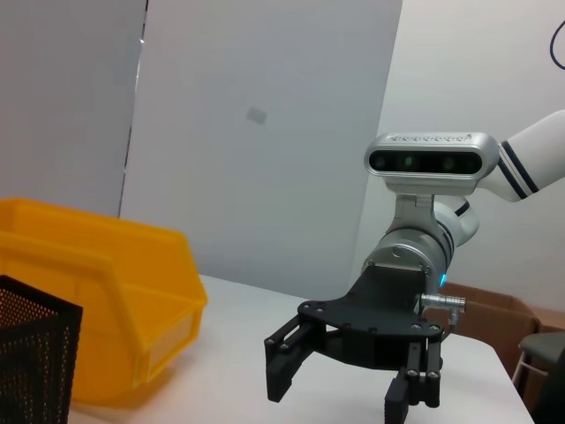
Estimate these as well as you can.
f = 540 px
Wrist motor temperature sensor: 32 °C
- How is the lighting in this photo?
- The scene is evenly lit and fairly bright, with no harsh shadows.
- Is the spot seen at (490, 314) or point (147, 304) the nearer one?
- Point (147, 304)
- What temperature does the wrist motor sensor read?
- 32 °C
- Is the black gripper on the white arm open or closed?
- Open
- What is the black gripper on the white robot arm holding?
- Nothing
